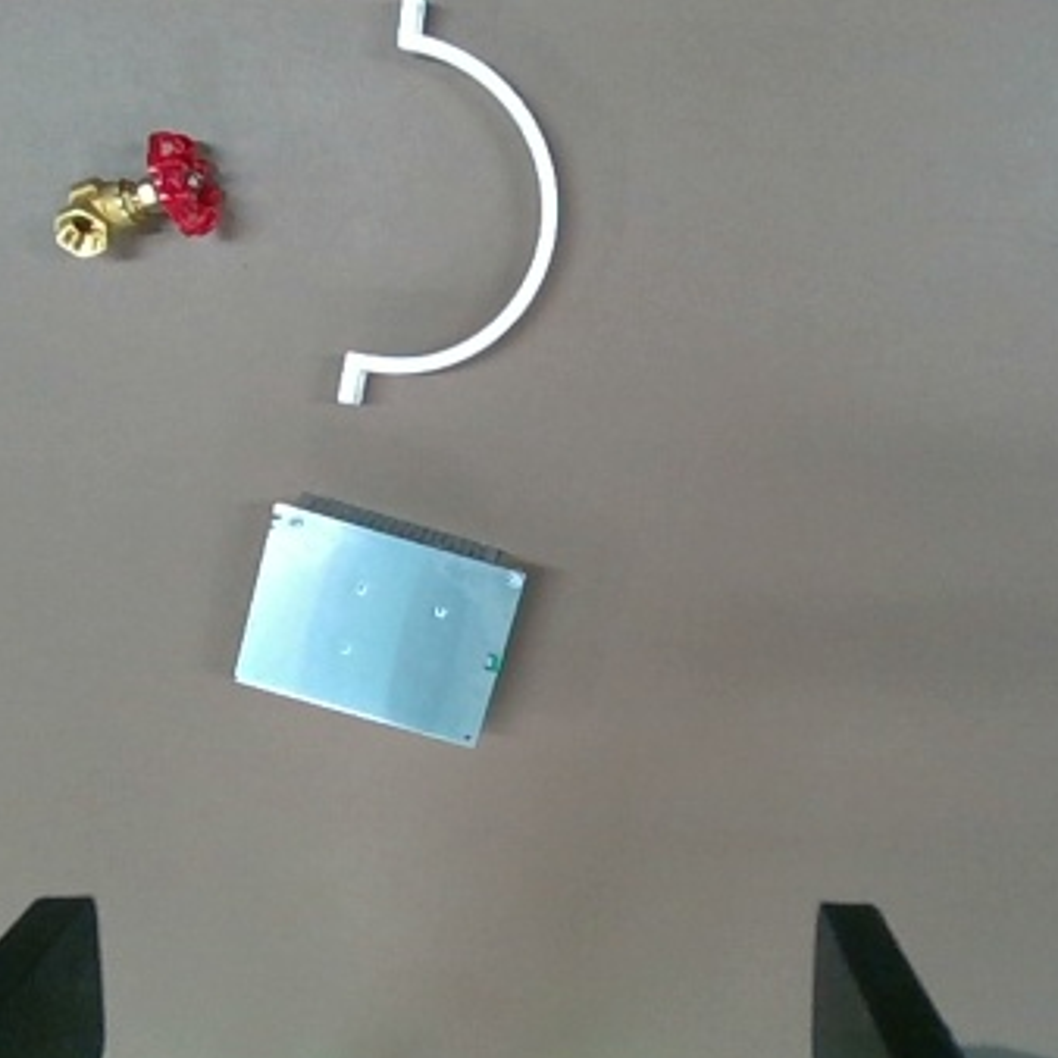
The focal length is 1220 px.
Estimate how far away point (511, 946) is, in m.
0.69
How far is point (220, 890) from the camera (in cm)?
69.1
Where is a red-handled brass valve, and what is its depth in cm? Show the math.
Position in the image: (179, 186)
Opposite edges: (66, 206), (213, 176)
Apparent size = sqrt((213 - 66)^2 + (206 - 176)^2) = 150 px
Real size ≈ 7.4 cm
Depth = focal length * real size / apparent size = 1220 * 7.4 / 150 = 60.2 cm
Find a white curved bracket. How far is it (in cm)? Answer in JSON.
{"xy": [414, 42], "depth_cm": 57.2}
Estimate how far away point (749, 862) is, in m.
0.68
